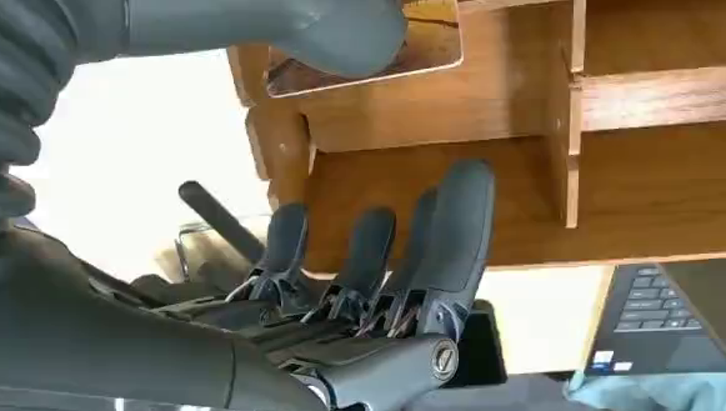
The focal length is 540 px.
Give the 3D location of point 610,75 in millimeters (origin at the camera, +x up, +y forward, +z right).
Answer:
(40, 161, 76)

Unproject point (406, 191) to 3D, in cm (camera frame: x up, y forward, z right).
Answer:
(0.5, 21.5, 1.8)

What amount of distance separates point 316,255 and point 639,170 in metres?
0.125

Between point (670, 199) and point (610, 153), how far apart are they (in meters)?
0.030

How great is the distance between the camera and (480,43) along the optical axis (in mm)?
197

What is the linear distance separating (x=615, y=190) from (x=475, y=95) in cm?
6.4

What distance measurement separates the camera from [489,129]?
222 millimetres

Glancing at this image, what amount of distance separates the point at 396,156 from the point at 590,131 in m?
0.080

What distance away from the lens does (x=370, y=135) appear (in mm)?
230

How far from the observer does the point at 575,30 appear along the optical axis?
15.2 cm

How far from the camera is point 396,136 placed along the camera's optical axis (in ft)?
0.751

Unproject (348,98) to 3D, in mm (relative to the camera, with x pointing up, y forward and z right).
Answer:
(42, 216, -6)

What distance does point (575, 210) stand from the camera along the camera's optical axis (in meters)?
0.178

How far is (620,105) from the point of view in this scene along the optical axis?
206 millimetres

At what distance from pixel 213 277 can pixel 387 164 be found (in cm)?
22.3

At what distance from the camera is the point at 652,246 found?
175mm

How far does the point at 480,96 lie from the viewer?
212mm

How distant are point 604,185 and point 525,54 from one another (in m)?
0.057
